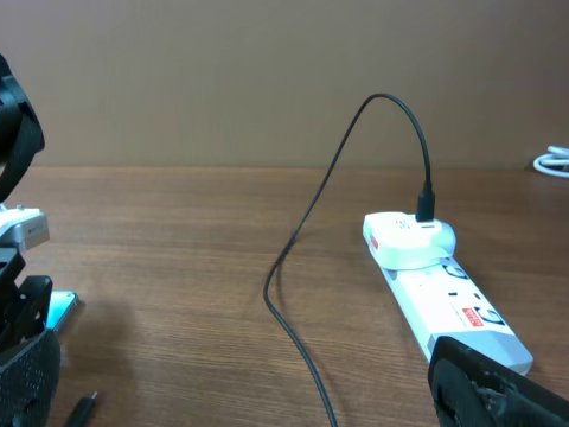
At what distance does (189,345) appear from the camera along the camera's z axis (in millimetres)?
306

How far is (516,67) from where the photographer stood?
0.542m

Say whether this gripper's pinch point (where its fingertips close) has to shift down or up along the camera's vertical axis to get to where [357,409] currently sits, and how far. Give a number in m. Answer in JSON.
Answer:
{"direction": "down", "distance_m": 0.097}

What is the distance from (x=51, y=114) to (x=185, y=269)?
1.372 ft

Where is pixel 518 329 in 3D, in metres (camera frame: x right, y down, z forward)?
(0.188, 0.094, 0.330)

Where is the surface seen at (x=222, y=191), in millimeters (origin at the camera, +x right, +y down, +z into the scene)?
(-91, -32, 552)

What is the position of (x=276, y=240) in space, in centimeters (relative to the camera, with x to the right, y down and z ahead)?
(-1.0, 3.0, 44.1)

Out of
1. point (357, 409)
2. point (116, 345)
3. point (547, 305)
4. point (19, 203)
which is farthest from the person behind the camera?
point (19, 203)

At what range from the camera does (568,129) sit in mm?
580

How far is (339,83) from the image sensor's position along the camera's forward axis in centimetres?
56.1

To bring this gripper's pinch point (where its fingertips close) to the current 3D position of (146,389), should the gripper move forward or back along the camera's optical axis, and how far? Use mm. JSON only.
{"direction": "forward", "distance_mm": 176}

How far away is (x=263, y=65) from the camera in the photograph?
1.813 ft

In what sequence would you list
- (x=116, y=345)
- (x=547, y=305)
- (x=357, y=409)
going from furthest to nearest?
(x=547, y=305)
(x=116, y=345)
(x=357, y=409)

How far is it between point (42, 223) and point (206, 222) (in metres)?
0.207

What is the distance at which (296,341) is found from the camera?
31.2 cm

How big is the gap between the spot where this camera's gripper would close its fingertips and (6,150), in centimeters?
19.4

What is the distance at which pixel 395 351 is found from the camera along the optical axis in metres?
0.307

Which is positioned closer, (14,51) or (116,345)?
(116,345)

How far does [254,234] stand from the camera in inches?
17.85

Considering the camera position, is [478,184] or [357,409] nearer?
[357,409]

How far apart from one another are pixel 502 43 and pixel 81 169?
25.91 inches

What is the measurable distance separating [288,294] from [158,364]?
13.1 centimetres

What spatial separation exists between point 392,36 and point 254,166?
10.70 inches

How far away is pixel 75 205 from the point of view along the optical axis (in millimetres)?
516

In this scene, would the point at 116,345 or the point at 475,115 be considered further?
the point at 475,115

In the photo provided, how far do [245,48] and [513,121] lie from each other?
1.296 feet

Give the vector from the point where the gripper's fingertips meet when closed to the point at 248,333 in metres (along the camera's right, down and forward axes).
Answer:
(-0.021, 0.066, 0.225)
